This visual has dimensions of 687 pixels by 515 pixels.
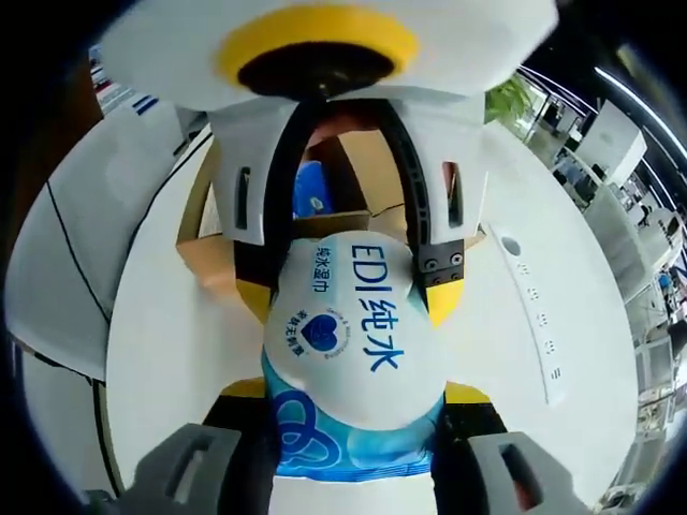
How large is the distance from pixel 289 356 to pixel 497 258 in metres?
0.314

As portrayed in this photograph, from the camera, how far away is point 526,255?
0.298 metres

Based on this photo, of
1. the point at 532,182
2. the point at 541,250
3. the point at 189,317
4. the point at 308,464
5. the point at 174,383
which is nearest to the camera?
the point at 308,464

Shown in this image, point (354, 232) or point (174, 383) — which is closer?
point (354, 232)

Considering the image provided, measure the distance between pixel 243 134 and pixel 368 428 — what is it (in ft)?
0.365

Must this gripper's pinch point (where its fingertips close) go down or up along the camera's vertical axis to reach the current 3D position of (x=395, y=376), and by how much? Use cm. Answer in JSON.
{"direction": "up", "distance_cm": 2.0}

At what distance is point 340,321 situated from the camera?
0.285ft

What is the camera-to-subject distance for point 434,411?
7.1 cm

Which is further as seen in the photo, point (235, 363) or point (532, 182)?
point (532, 182)

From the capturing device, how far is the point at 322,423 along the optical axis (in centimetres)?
6.6

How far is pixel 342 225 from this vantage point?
0.160m

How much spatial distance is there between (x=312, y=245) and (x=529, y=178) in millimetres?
695

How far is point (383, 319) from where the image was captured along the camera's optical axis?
90 mm

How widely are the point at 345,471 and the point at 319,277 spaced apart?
0.275 feet

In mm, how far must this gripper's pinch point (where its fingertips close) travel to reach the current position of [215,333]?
159

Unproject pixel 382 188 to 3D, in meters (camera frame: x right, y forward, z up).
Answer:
(0.026, 0.202, 0.084)

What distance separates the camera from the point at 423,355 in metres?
0.082

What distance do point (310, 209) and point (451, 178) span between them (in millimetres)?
148

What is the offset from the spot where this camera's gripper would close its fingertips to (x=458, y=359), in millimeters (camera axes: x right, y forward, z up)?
(96, 78, -31)

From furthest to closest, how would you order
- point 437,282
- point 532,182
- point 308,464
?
point 532,182 → point 437,282 → point 308,464

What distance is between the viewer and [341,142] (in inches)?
8.38

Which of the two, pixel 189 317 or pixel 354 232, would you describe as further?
pixel 189 317

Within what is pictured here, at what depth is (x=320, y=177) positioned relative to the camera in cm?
23.2

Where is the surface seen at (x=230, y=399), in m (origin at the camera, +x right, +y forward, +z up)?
(-0.050, 0.071, -0.049)

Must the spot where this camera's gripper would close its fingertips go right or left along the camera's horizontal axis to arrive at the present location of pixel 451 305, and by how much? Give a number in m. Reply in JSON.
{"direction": "right", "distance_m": 0.038}

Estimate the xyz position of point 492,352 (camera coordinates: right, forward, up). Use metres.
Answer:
(0.155, 0.212, -0.086)
